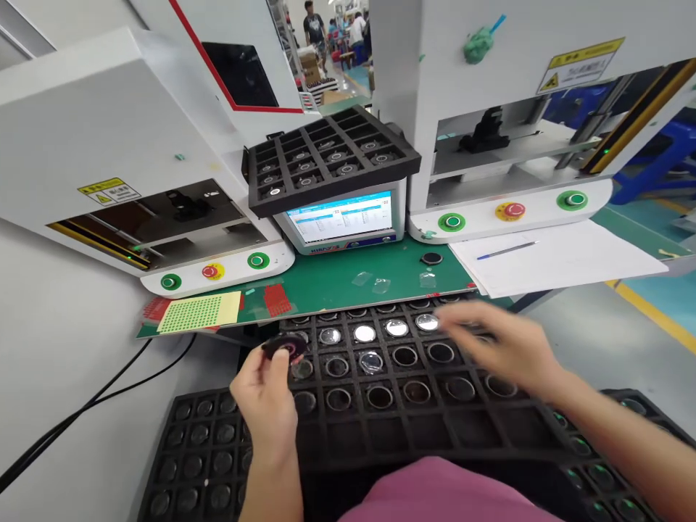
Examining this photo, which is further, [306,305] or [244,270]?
[244,270]

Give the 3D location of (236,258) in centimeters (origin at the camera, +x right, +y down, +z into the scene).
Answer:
(-29.4, -1.0, 58.0)

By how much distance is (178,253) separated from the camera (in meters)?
0.619

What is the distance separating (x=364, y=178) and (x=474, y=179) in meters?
0.336

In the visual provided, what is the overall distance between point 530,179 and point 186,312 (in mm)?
938

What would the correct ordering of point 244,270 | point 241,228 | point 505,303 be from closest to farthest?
point 244,270, point 241,228, point 505,303

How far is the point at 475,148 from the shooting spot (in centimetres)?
55.0

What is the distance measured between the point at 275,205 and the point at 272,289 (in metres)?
0.294

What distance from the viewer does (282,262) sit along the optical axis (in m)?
0.584

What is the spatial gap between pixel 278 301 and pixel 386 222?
0.356m

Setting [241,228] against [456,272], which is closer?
[456,272]

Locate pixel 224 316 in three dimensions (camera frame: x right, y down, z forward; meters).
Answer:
(-0.305, 0.181, 0.542)

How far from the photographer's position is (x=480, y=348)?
225mm

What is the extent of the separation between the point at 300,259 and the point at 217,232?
26.2 centimetres

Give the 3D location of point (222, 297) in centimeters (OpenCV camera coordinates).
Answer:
(-33.8, 12.9, 59.2)

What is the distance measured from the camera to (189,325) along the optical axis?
0.541 meters

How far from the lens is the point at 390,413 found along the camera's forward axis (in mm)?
402

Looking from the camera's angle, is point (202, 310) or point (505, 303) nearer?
point (202, 310)

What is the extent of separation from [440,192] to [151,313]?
2.859ft

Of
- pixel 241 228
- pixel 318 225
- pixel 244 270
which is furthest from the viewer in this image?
pixel 241 228

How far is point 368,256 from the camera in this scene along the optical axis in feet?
2.022

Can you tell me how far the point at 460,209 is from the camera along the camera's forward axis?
556 mm

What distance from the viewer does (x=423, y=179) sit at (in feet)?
1.550
